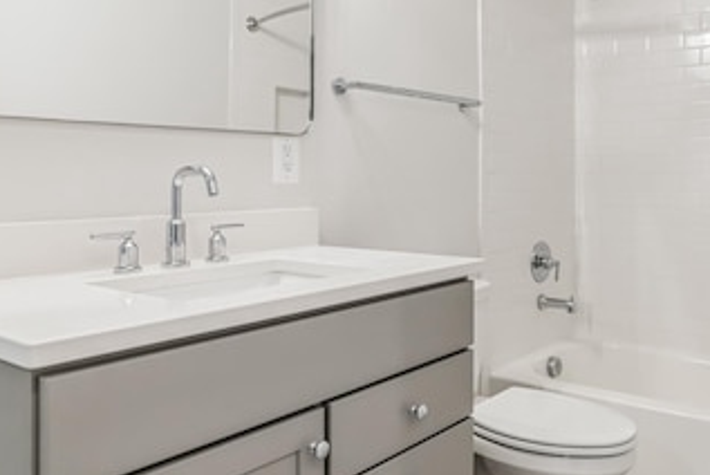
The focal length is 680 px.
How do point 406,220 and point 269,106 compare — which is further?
point 406,220

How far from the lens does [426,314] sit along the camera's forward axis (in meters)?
1.44

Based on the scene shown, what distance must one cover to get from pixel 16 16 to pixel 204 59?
15.8 inches

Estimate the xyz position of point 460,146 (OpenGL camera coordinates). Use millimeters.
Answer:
(385, 329, -2421)

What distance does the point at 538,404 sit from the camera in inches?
79.1

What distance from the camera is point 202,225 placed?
5.50ft

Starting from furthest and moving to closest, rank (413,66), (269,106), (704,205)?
(704,205), (413,66), (269,106)

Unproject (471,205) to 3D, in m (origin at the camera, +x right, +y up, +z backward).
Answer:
(0.44, 0.12, -2.48)

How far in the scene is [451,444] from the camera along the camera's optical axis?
59.5 inches

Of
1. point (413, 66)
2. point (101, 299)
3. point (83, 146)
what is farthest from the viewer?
point (413, 66)

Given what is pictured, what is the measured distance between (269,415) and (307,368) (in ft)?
0.32

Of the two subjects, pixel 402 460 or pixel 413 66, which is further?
pixel 413 66

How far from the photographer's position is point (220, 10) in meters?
1.72

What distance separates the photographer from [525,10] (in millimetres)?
2683

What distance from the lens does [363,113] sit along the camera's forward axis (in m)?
2.07

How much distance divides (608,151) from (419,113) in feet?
3.77

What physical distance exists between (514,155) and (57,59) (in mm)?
1702

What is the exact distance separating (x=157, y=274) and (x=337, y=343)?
446mm

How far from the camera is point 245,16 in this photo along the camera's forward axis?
177 centimetres

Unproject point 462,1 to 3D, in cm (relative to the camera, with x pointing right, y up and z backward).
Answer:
(39, 86, -240)

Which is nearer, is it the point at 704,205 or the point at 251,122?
the point at 251,122

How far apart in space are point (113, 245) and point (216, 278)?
8.6 inches

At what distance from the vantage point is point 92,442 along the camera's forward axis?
97cm
